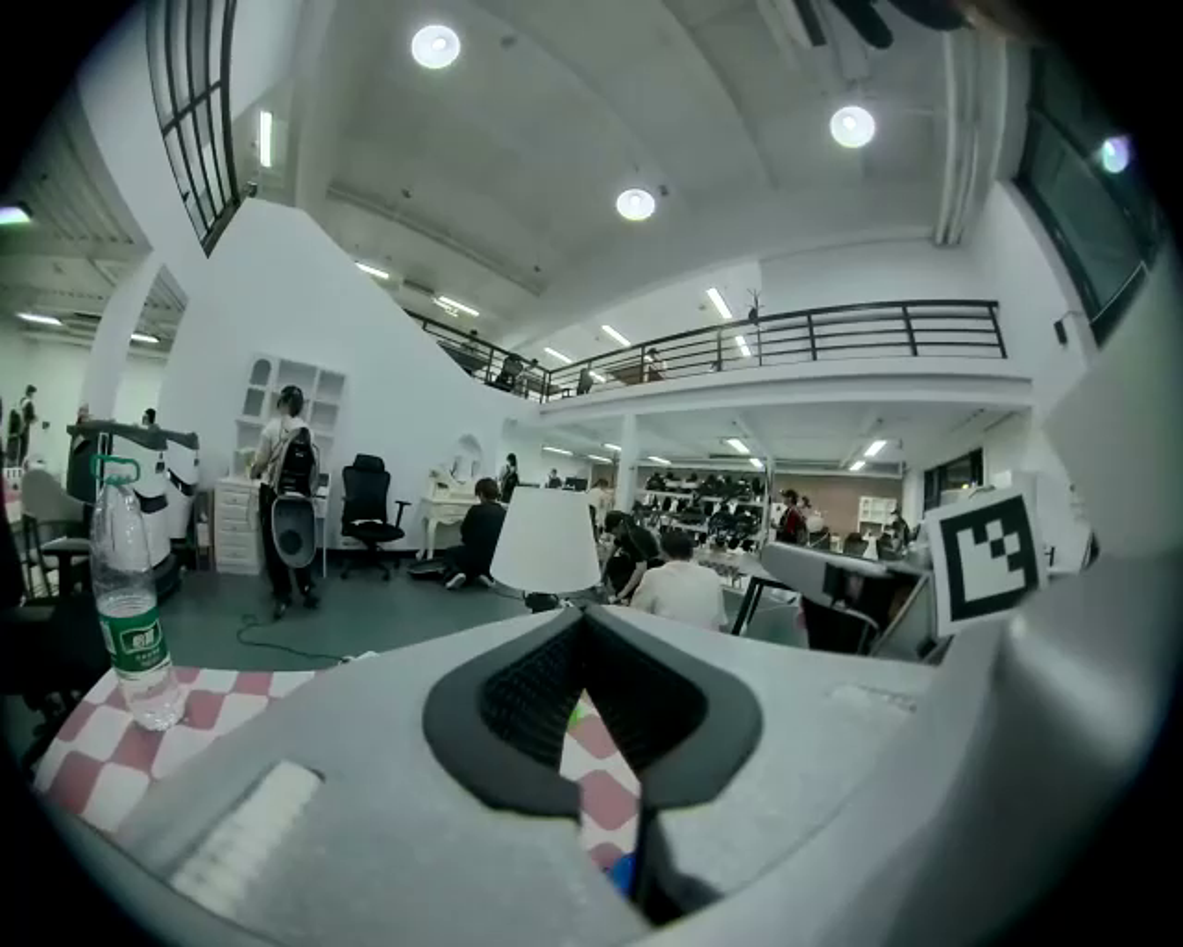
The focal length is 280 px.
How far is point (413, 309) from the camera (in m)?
6.097
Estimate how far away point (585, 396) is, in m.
4.974
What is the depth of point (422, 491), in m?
3.007
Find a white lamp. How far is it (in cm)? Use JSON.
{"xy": [548, 544], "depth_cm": 46.0}
